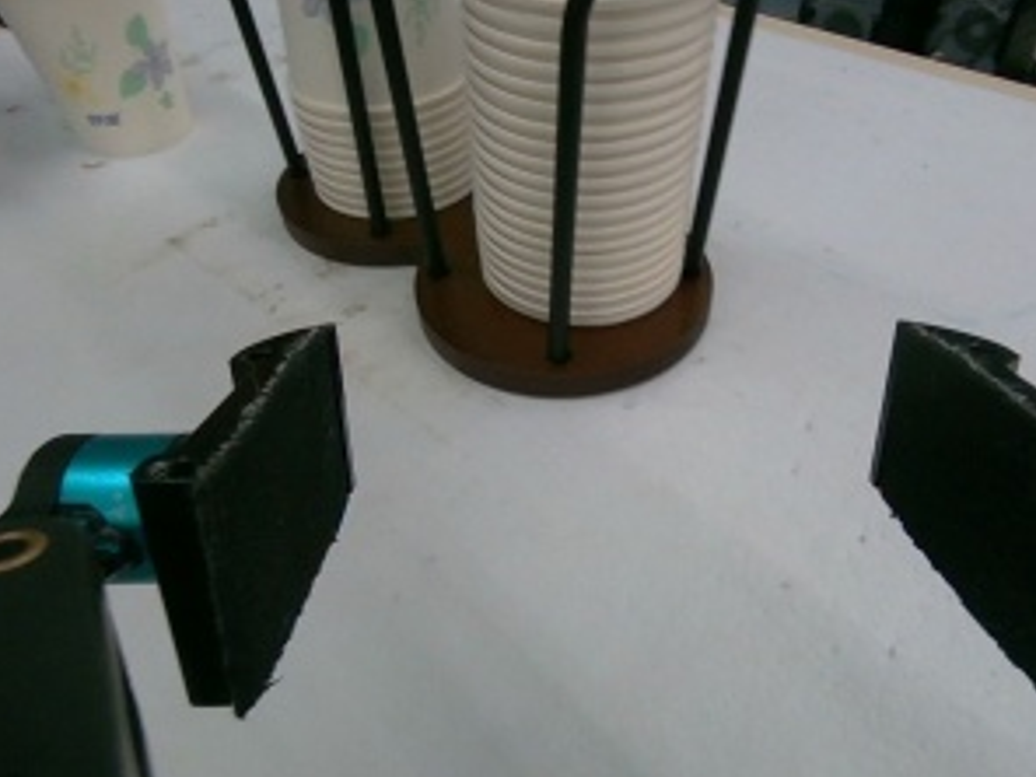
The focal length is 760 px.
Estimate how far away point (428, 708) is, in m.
0.177
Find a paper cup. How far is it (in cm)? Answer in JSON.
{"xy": [92, 36], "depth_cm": 33.1}
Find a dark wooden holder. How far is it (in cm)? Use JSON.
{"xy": [484, 334], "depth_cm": 25.4}
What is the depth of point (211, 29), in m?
0.487
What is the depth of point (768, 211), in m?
0.322
